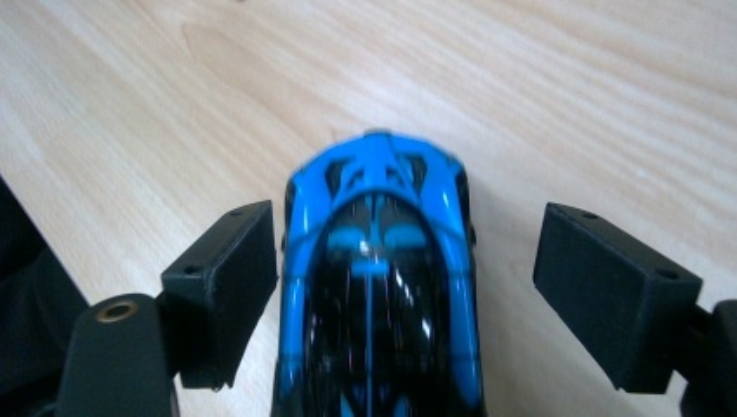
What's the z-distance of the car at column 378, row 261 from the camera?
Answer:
119 millimeters
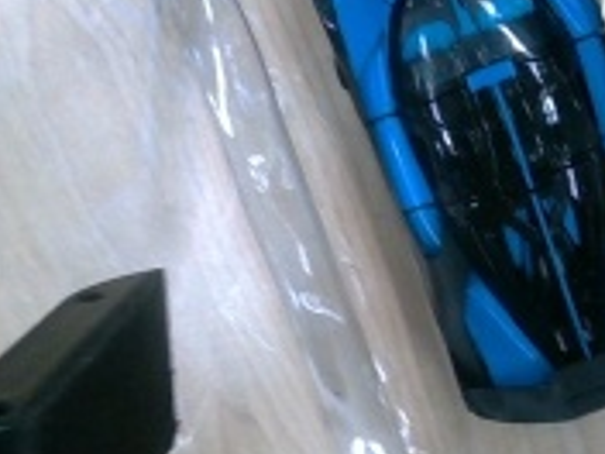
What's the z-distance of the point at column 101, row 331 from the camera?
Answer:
83 millimeters
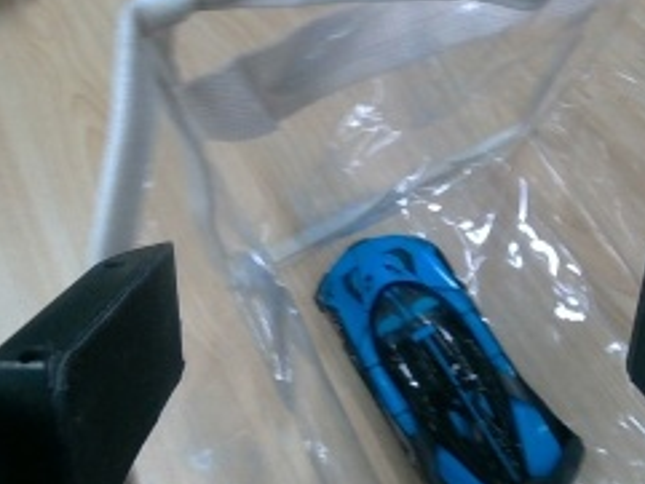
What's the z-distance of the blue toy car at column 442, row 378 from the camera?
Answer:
266 millimeters
